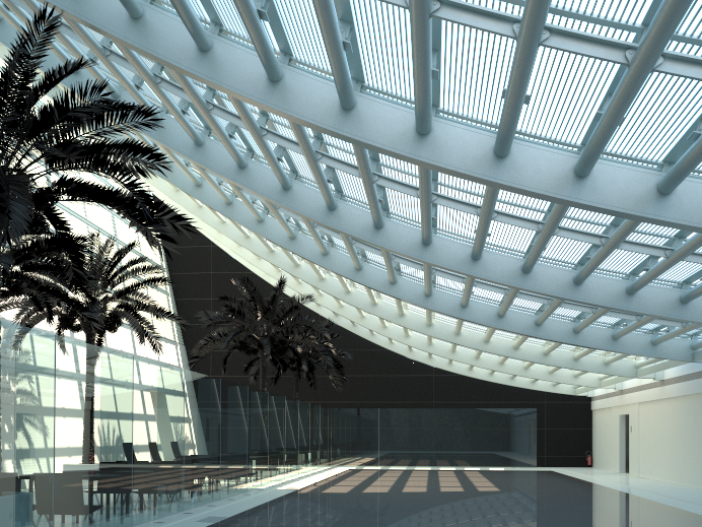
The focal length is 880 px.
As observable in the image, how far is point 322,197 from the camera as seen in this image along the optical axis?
56.3 ft

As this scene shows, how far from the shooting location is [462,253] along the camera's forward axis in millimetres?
16732

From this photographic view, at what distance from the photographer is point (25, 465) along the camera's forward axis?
9.80m

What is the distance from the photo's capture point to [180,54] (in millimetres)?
11349

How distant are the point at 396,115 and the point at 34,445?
5748 millimetres

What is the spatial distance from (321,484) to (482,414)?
15252 millimetres

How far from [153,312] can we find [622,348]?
40.0 feet

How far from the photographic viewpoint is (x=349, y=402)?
135ft

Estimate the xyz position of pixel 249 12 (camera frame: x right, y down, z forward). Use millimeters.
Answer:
(-1029, -2475, 9472)

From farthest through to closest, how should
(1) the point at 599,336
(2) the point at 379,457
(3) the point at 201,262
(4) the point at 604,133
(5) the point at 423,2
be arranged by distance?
(3) the point at 201,262 > (2) the point at 379,457 > (1) the point at 599,336 > (4) the point at 604,133 > (5) the point at 423,2

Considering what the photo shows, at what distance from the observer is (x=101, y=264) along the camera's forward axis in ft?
75.4

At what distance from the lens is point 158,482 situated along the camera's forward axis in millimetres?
14524

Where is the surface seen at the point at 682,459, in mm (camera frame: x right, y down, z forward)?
(9715, 5687, 25416)

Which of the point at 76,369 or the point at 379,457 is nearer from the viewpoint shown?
the point at 76,369

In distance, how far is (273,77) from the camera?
36.2ft

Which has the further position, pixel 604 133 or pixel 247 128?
pixel 247 128

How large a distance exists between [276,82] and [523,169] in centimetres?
314

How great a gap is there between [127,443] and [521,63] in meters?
8.24

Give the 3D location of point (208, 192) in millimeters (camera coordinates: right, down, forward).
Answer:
(-3736, -1810, 23813)

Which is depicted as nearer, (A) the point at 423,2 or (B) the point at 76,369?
(A) the point at 423,2

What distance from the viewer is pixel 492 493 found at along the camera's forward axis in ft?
71.4

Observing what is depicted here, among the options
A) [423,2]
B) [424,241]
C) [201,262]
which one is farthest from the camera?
[201,262]

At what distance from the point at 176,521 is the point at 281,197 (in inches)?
255
